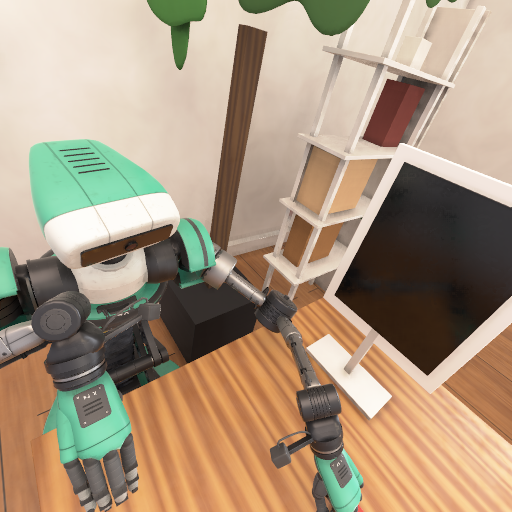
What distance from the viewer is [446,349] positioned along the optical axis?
624mm

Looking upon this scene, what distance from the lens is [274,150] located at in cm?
213.9

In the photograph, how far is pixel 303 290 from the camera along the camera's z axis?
7.632 feet

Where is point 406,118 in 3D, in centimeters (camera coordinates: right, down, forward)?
(81.5, -74.5, 151.2)

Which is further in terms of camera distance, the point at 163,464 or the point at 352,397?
the point at 352,397

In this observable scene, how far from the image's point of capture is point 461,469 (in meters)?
0.73

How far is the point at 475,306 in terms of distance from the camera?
0.56m

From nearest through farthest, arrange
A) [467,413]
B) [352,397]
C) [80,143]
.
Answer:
[80,143], [352,397], [467,413]

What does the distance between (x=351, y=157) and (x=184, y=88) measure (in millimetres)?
968

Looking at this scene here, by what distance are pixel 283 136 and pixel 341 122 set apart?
661 mm

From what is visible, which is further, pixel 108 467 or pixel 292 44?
pixel 292 44

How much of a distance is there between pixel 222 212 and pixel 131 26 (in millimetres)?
895

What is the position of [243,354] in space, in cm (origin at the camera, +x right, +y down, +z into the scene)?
(-3.9, 30.6, 86.8)

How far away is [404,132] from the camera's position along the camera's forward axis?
1.62m

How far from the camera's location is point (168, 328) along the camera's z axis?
1727 mm

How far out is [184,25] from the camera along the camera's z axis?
3.143ft

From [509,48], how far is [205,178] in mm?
2823

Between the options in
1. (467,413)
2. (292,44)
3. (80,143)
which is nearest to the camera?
(80,143)

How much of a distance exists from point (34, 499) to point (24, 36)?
1738 mm

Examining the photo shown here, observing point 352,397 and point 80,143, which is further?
point 352,397

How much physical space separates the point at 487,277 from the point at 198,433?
711 millimetres

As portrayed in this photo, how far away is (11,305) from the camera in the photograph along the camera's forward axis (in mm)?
543

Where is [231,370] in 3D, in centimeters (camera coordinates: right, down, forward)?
(-7.2, 33.5, 81.7)
